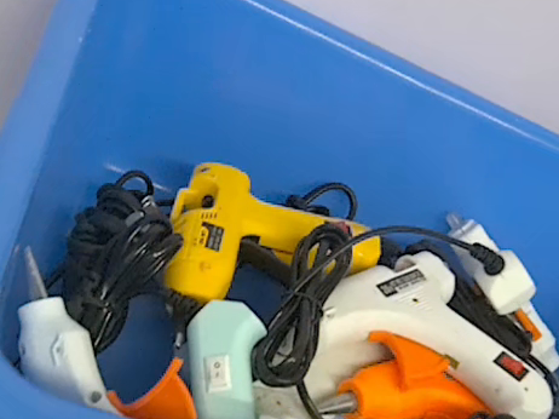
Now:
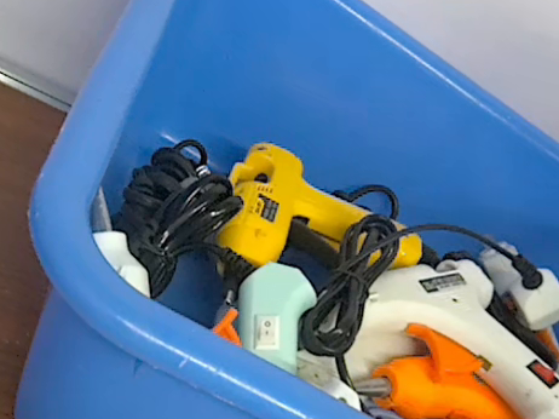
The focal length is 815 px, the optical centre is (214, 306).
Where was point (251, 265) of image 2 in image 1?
[197, 304]
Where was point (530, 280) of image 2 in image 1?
[492, 265]
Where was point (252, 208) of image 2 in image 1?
[195, 240]
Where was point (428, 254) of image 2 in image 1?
[387, 252]
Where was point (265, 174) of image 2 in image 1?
[210, 198]
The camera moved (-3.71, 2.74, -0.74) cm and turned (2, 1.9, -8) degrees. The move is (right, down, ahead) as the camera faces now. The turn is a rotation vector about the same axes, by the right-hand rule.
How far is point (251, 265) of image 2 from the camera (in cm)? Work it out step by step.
In image 1: (197, 304)
Lens distortion: small
Corrected for the turn = (197, 304) rotated by (-2, -1.9, 8) degrees = (168, 328)
Disparity in x = 168 - 251 = -83 px
Pixels from centre = 168 - 214 = -46 px
Depth = (focal length * move right - pixels from centre * move ahead) / disparity = (815 * (-3.71) - (-46) * (-0.74)) / (-83) = (-3023.65 - 34.04) / (-83) = -3057.69 / (-83) = 36.8 cm
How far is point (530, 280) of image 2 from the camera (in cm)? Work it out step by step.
In image 1: (492, 265)
Lens distortion: small
Corrected for the turn = (492, 265) rotated by (-2, -1.9, 8) degrees = (463, 330)
Disparity in x = 463 - 530 = -67 px
Pixels from centre = 463 - 214 = 249 px
Depth = (focal length * move right - pixels from centre * move ahead) / disparity = (815 * (-3.71) - 249 * (-0.74)) / (-67) = (-3023.65 - (-184.26)) / (-67) = -2839.39 / (-67) = 42.4 cm
